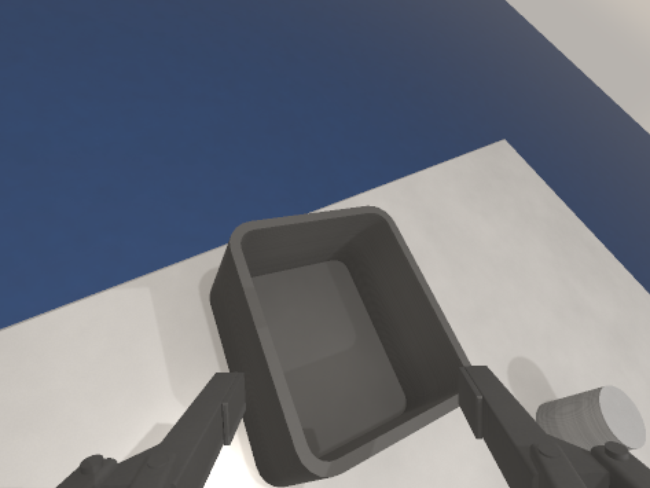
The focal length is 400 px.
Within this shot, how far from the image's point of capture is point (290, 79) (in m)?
1.927

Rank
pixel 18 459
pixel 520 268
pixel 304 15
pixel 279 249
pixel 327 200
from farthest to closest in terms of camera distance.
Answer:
pixel 304 15, pixel 327 200, pixel 520 268, pixel 279 249, pixel 18 459

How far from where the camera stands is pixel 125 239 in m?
1.220

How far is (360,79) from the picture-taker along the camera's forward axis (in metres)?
2.167

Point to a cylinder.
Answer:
(594,418)

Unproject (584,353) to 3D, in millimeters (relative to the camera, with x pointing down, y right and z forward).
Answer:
(107, 255, 385)

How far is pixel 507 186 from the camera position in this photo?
49.0cm

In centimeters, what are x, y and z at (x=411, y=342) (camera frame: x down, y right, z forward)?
(6.7, 6.0, 27.4)

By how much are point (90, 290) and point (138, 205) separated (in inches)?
12.04

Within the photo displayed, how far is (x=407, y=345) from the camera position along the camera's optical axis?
0.278 meters

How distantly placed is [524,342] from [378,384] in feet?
0.537

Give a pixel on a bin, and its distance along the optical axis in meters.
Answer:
(331,340), 0.291 meters

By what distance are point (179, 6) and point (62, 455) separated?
217.5 cm

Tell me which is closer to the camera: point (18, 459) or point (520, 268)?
point (18, 459)

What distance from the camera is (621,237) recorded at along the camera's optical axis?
235.1 centimetres

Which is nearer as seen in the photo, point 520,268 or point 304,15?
point 520,268

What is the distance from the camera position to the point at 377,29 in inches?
100.85

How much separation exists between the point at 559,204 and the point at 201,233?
107.7cm

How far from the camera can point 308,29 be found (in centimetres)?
223.2
